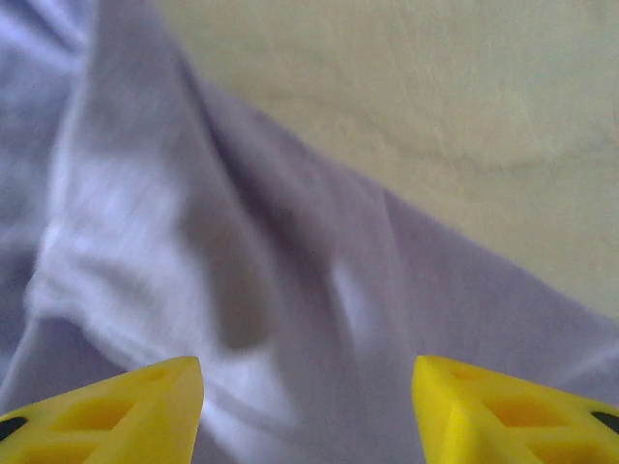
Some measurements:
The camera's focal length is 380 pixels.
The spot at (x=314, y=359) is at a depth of 5.5 inches.
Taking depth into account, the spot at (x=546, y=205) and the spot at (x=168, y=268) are 7.8 inches apart.
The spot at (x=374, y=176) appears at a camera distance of 5.9 inches.
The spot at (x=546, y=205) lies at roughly 8.1 inches from the camera.
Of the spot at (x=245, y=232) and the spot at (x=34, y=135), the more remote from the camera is the spot at (x=245, y=232).
